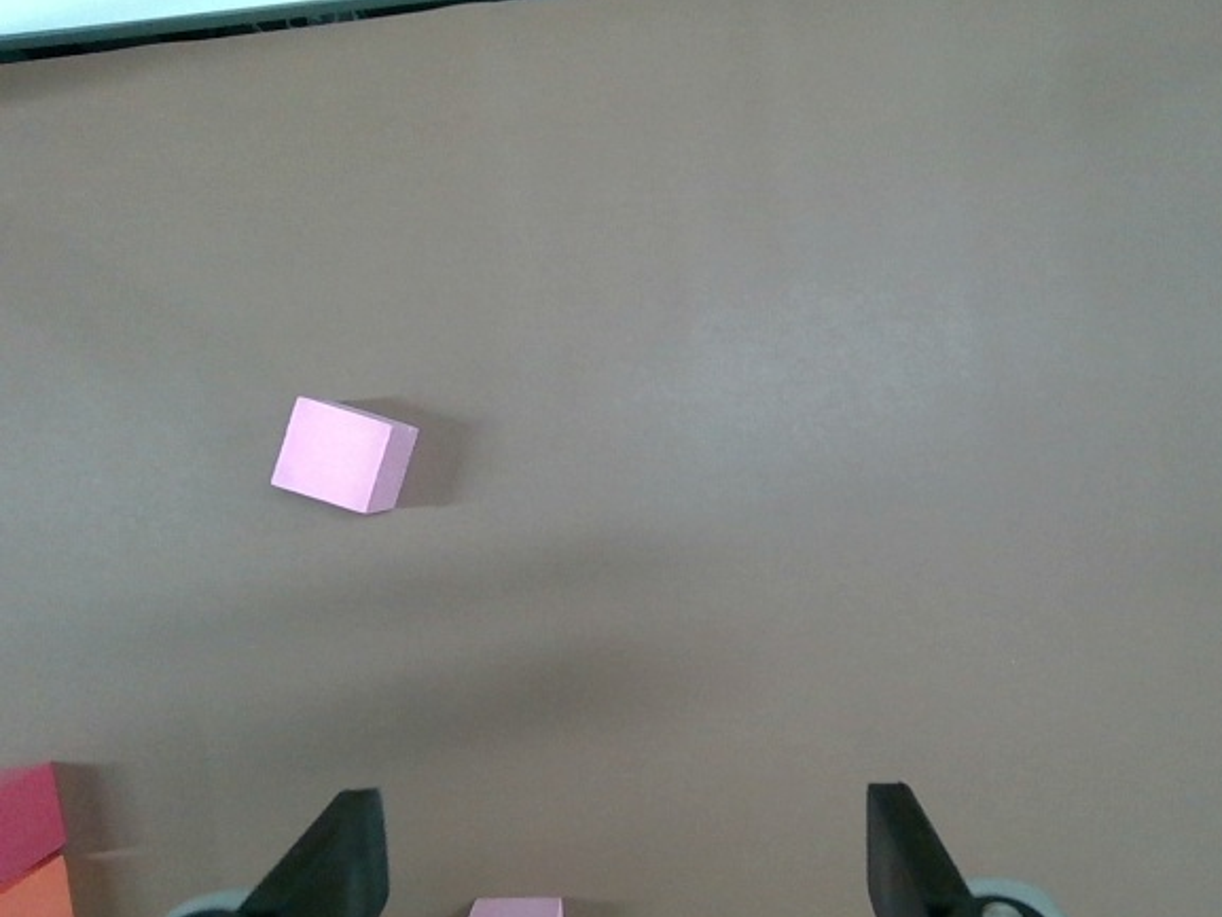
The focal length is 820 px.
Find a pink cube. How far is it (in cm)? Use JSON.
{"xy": [346, 454], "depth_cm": 51.4}
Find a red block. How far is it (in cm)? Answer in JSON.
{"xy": [34, 843], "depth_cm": 55.5}
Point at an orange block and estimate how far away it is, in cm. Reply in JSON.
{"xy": [39, 898], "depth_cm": 55.5}
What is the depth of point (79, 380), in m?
0.568
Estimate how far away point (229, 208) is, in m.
0.565
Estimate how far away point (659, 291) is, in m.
0.572
